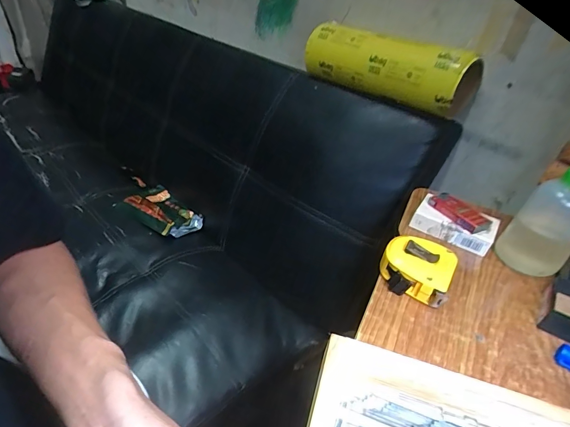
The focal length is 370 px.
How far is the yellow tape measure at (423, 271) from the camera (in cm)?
37.1
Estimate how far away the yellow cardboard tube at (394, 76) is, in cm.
68.3
